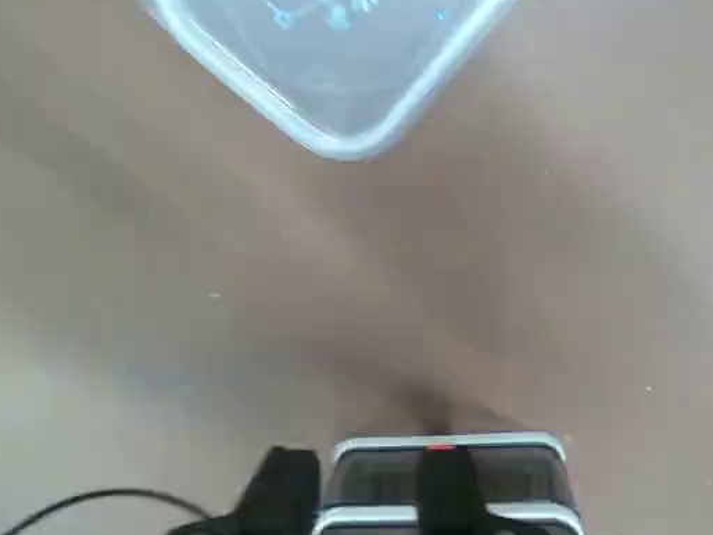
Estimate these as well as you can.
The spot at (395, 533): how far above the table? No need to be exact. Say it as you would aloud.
Sixty-three millimetres.

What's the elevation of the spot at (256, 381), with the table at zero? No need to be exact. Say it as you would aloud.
Zero millimetres.

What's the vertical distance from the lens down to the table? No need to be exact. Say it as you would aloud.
Two hundred twenty-nine millimetres.

